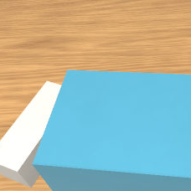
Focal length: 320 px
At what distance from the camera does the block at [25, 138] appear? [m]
0.255 meters, roughly.
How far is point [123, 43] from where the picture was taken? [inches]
13.6 inches.
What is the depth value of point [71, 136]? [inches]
7.4 inches or so.
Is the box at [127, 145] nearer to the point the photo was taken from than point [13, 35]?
yes
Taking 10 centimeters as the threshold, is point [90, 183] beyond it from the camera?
yes
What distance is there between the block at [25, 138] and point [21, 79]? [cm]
approx 9.9 centimeters
